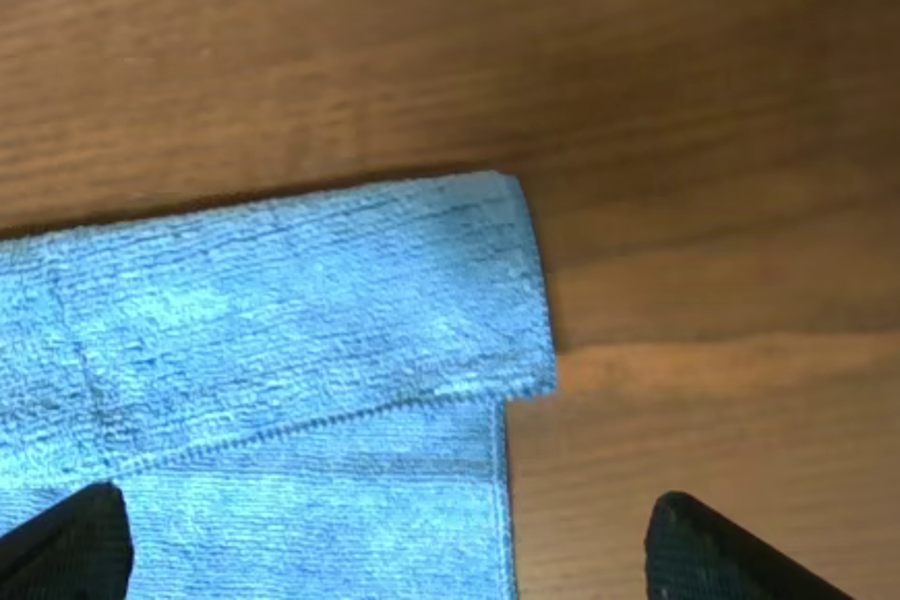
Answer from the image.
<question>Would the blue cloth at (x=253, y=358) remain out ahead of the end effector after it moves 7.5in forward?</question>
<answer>No</answer>
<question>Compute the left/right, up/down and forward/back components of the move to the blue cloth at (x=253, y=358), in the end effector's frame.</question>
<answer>Move the gripper 1.6in left, 1.4in down and 4.4in forward.</answer>
